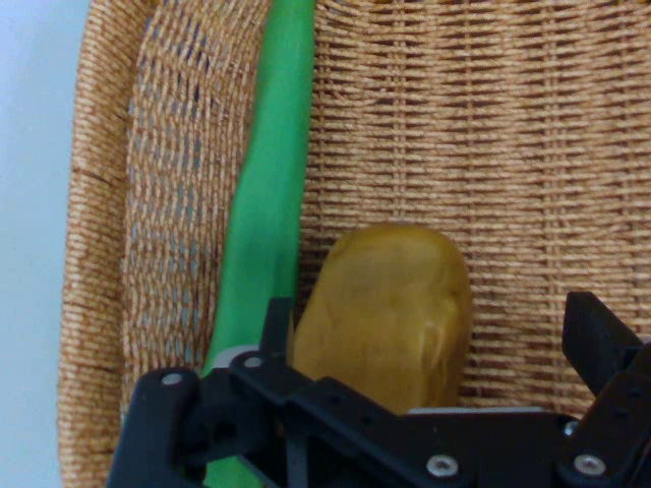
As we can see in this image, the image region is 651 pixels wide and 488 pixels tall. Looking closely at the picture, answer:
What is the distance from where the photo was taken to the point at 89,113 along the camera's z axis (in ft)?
0.709

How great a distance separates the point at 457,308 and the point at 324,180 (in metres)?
0.087

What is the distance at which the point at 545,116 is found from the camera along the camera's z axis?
0.786 ft

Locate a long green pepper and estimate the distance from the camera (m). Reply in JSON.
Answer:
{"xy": [267, 193], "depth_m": 0.231}

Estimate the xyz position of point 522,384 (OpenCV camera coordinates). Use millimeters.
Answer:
(72, 52, 228)

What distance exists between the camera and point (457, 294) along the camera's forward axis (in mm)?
202

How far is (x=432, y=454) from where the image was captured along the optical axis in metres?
0.096

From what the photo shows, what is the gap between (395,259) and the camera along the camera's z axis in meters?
0.204

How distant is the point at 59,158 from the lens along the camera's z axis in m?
0.306

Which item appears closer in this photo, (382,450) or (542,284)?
(382,450)

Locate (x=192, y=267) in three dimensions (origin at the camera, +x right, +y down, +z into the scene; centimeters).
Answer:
(-5.3, 1.0, 24.5)

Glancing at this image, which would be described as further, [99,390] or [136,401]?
[99,390]

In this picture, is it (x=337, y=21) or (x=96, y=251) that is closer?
(x=96, y=251)

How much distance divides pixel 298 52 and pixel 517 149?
0.095m

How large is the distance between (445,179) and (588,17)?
0.083m

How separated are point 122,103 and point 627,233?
19.1 cm

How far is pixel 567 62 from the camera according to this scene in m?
0.240

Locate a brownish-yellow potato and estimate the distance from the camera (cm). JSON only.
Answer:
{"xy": [392, 314], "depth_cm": 19.9}

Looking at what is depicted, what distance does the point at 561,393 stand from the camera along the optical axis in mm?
225
